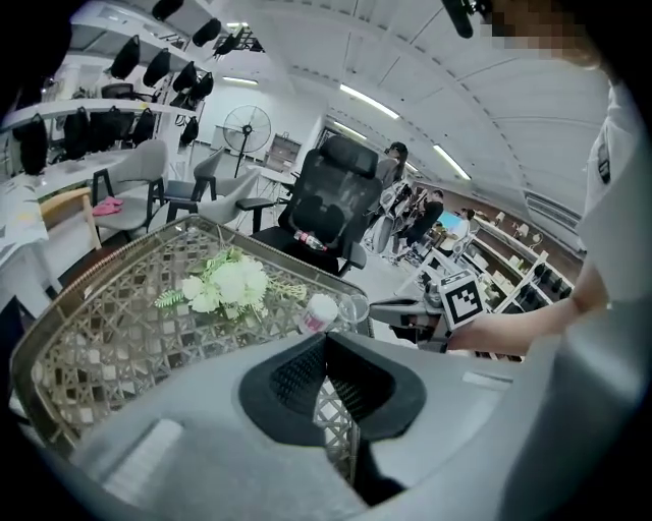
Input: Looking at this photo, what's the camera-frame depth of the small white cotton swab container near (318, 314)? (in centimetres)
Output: 24.7 cm
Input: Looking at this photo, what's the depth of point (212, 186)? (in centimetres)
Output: 80.8 cm
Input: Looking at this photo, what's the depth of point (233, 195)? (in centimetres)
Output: 59.3 cm
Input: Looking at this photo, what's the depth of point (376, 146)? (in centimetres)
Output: 440.4 cm
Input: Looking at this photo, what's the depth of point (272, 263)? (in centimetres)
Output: 41.8 cm
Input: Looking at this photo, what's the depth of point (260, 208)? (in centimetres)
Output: 71.9 cm
